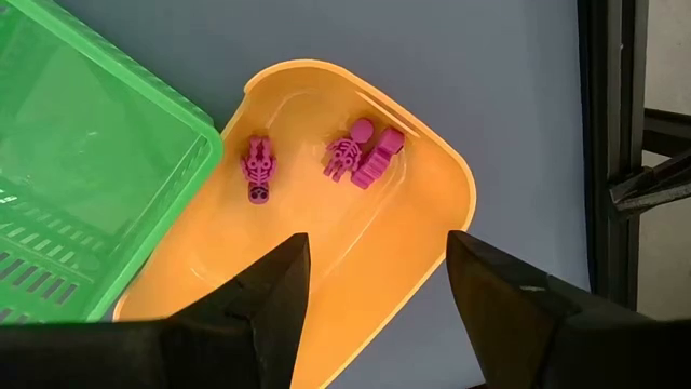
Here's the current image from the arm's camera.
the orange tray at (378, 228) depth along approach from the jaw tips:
8.2 centimeters
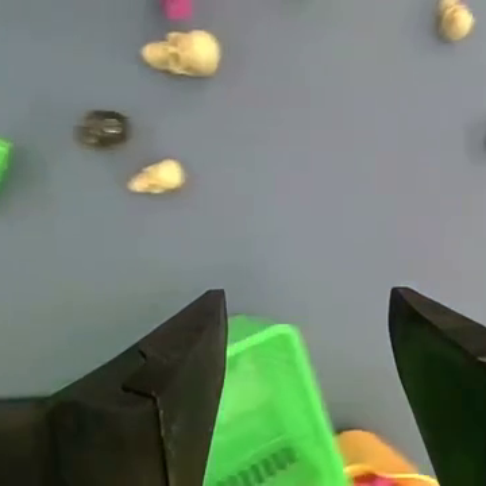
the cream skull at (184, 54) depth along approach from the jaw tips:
11.9 centimeters
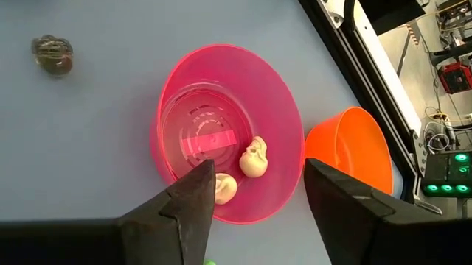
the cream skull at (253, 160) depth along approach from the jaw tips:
7.5 centimeters
